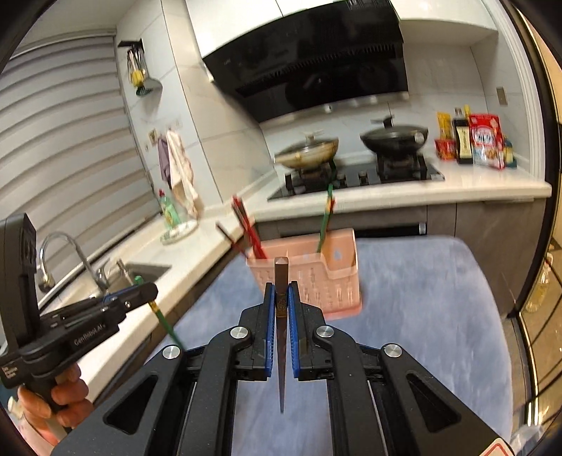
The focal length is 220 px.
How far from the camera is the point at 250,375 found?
0.209 ft

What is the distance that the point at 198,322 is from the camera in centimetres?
46.8

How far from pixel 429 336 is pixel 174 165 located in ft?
3.558

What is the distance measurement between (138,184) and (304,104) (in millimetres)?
1014

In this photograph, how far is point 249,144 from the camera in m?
1.186

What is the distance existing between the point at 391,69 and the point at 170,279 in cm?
126.9

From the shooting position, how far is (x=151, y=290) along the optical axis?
0.174 metres

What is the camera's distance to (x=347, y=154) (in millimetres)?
1208

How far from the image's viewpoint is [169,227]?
1.123 metres

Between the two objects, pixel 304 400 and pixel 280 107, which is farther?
pixel 280 107

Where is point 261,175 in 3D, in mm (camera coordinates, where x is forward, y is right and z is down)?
(1279, -117, -315)

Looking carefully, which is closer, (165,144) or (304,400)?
(304,400)

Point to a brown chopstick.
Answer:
(281, 334)

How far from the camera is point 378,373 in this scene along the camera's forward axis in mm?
60

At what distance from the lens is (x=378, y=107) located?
99.8 centimetres

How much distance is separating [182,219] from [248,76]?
2.672 ft

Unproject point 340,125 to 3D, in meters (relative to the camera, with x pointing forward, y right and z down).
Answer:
(1.135, 0.343, -0.594)

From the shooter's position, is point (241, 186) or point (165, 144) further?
point (241, 186)
